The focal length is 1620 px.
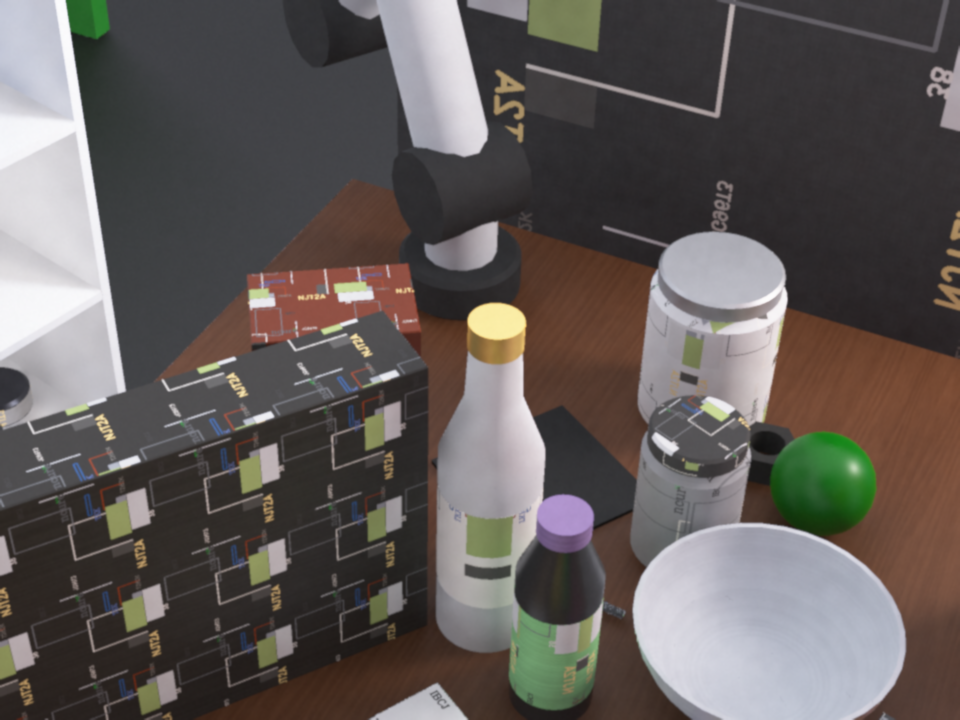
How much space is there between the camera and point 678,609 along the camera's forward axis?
0.974m

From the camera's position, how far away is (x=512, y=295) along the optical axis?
122.0cm

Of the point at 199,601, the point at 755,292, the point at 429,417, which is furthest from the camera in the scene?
the point at 429,417

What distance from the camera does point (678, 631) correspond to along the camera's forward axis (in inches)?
38.15

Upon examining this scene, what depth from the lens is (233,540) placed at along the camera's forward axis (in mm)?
855

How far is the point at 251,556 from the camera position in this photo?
0.870 metres

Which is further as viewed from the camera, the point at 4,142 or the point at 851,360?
the point at 4,142

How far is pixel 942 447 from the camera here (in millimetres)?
1118

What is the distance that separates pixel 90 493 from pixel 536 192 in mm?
697

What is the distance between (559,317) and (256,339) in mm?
349

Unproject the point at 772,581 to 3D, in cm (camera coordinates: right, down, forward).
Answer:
(17.9, 13.5, 98.9)

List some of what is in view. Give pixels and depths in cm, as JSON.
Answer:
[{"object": "bowl", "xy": [767, 627], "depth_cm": 98.4}, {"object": "jar", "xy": [713, 324], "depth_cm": 103.9}]

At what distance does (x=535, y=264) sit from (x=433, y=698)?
17.71 inches

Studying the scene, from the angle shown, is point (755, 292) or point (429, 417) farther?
point (429, 417)

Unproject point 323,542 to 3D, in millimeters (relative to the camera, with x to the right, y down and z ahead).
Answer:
(-86, 101, 892)

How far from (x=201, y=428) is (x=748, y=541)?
14.08 inches

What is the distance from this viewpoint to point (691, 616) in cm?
97.8

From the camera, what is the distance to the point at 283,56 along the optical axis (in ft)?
9.068
